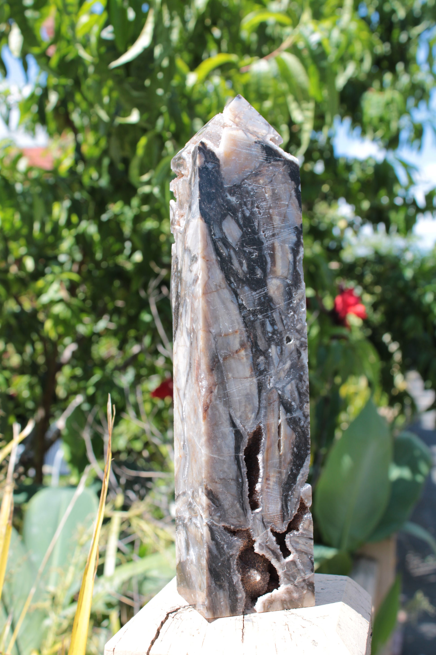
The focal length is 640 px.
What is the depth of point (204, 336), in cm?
34.5
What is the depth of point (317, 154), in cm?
90.1
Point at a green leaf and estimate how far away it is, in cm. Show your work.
Location: (355, 482)
Endpoints: (338, 547), (372, 401)
Span in pixels = √((372 - 338)² + (547 - 401)²) = 150 px
Physical span ≈ 20.0 cm
Depth = focal length · physical span / span in pixels = 640 · 20.0 / 150 = 85.3 cm
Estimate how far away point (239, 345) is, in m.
0.35
